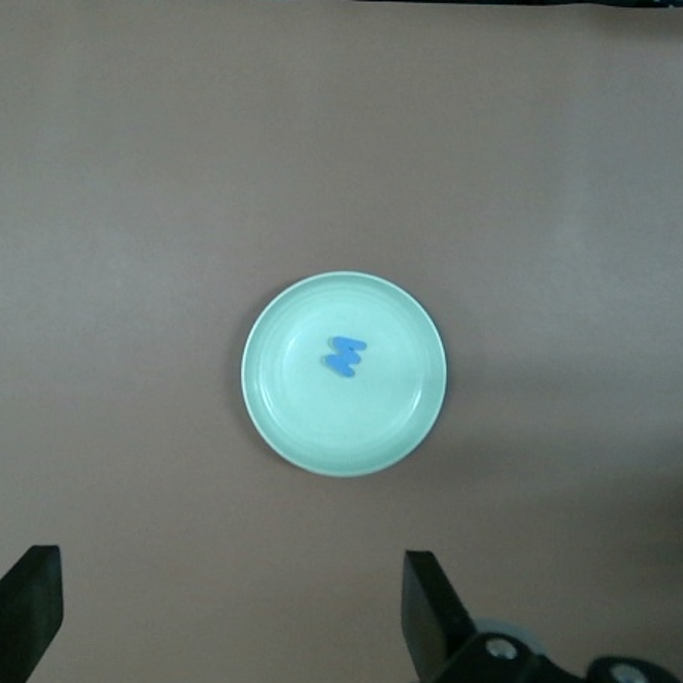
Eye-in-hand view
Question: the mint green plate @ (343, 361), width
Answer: 19.8 cm wide.

